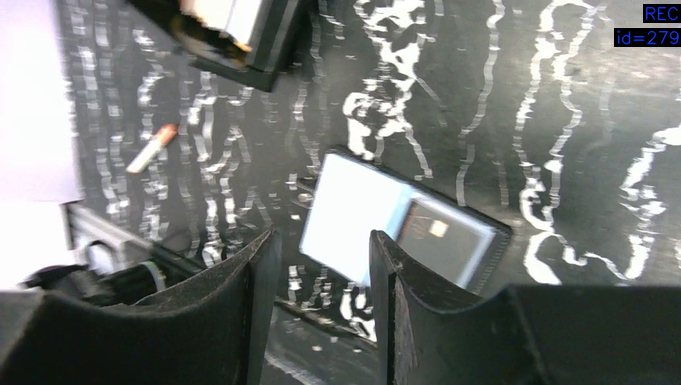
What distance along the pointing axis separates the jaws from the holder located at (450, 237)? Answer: 5.1cm along the approach axis.
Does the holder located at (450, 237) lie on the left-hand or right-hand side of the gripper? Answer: My answer: right.
